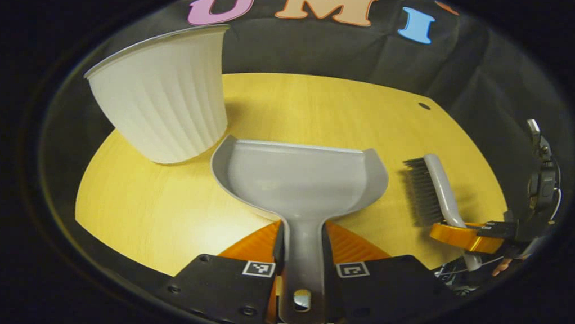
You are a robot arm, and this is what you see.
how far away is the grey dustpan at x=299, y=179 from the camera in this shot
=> 18.4 cm
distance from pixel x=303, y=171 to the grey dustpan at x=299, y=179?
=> 1.3 cm
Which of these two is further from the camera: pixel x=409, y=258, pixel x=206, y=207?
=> Pixel x=206, y=207
